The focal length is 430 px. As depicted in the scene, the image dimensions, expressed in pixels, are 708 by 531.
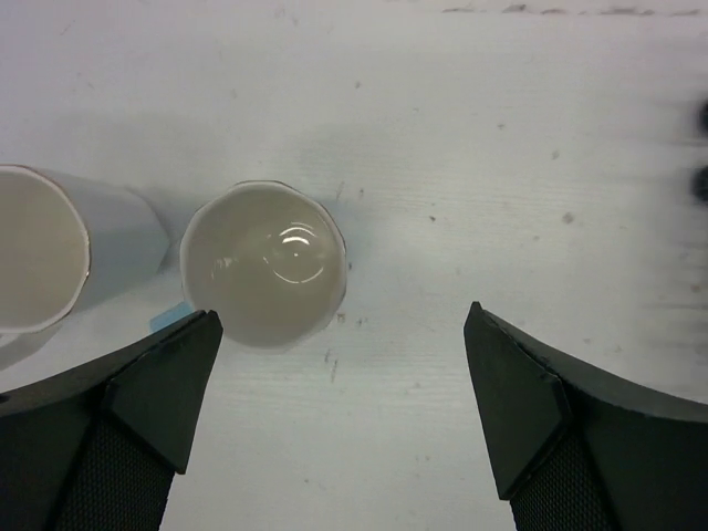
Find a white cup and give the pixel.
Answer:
[39,260]

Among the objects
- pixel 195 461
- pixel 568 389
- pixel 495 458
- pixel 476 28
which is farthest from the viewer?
pixel 195 461

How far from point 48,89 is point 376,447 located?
0.359 meters

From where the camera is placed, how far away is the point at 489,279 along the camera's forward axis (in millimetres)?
315

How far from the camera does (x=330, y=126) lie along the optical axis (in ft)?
1.004

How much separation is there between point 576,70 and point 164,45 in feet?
0.956

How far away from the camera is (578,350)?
12.56 inches

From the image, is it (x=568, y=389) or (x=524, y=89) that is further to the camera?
(x=524, y=89)

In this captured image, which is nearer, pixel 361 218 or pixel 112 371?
pixel 112 371

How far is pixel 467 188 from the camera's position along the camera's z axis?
30.8 cm

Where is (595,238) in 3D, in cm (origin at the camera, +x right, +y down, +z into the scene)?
(17.0, -2.2, 31.0)

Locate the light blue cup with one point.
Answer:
(267, 264)

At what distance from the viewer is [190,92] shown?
0.306 meters

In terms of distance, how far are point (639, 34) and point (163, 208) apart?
358 millimetres

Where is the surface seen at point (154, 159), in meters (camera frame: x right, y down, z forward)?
(-0.150, -0.079, 0.312)

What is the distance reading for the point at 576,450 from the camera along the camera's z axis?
8.2cm

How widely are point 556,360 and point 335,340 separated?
232 millimetres

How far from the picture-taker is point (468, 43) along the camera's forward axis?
0.298m

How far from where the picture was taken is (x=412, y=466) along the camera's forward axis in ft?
1.089
